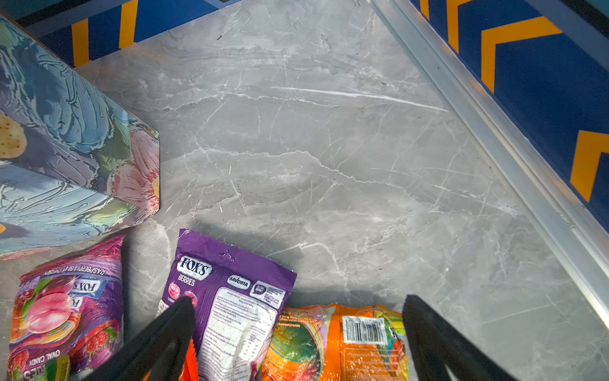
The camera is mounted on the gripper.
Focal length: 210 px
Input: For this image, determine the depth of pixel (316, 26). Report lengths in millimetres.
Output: 336
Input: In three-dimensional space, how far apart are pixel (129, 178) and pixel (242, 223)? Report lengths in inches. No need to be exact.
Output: 5
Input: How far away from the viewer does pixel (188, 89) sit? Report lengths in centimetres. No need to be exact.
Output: 33
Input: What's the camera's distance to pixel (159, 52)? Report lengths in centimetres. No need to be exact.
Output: 36
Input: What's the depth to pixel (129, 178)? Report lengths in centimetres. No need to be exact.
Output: 23
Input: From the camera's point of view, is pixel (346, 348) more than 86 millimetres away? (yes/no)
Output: yes
